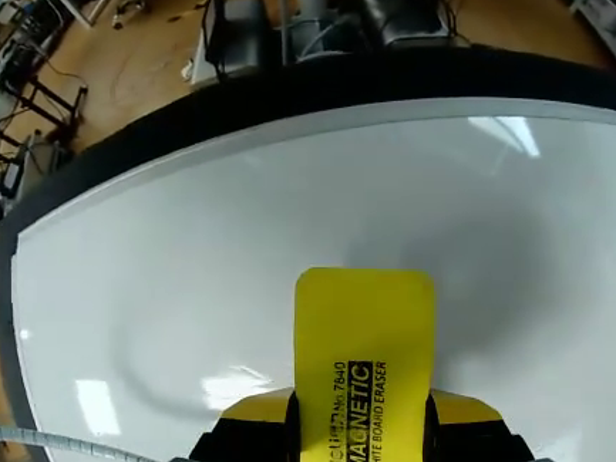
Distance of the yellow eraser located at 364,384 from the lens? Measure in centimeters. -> Approx. 8.4 cm.
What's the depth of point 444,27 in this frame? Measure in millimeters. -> Approx. 681 mm.
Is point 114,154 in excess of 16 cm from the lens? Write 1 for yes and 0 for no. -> 1
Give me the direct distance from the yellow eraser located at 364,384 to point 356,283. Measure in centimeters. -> Approx. 3.3 cm.
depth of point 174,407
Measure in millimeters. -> Approx. 158 mm.
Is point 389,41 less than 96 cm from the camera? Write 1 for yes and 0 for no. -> 1
